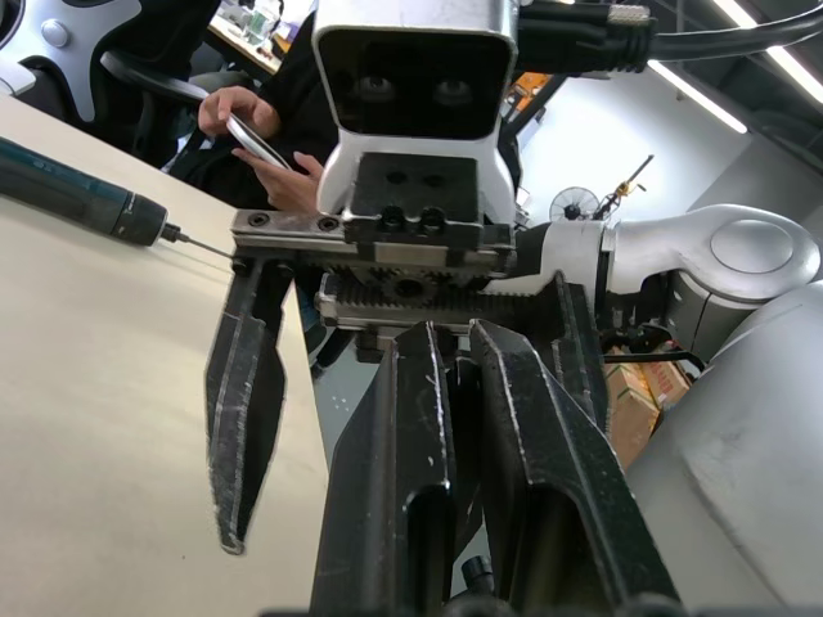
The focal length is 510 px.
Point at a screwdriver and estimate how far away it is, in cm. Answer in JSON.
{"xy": [39, 180], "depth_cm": 37.1}
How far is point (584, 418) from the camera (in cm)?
6.7
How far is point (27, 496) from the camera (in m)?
0.222
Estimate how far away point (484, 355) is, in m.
0.078
